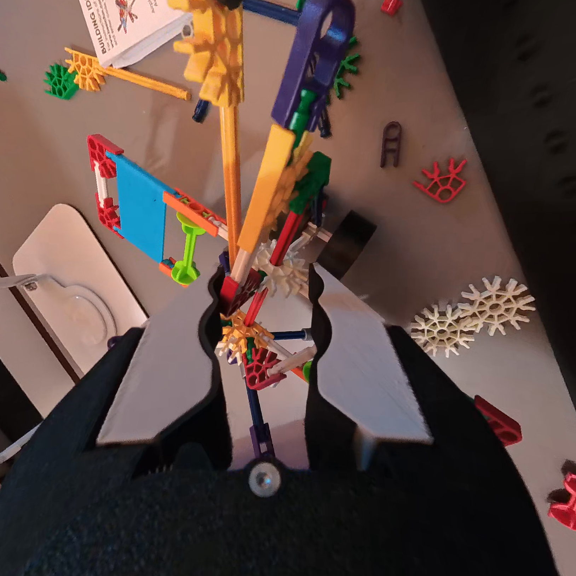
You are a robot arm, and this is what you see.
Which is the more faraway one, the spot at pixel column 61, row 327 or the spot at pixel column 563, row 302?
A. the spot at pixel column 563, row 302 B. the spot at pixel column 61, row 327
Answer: B
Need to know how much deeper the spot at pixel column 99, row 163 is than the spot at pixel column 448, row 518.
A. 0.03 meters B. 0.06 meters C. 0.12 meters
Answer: C
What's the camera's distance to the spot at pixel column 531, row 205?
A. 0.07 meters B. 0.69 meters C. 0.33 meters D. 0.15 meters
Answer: D
